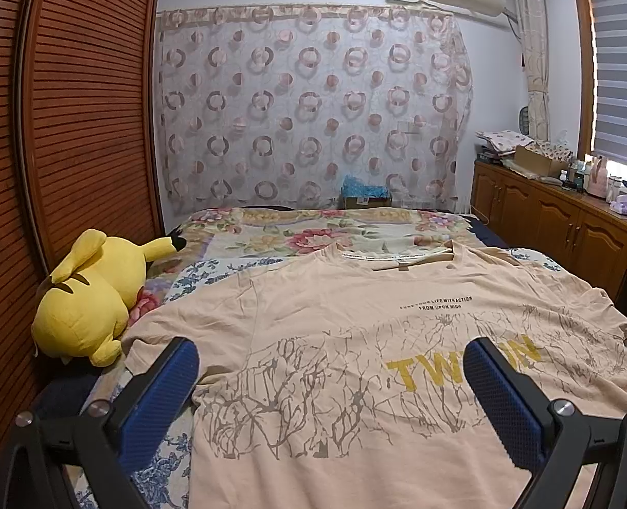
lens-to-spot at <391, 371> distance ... 29 cm
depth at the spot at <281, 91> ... 190 cm
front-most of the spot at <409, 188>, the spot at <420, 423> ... The spot at <420, 423>
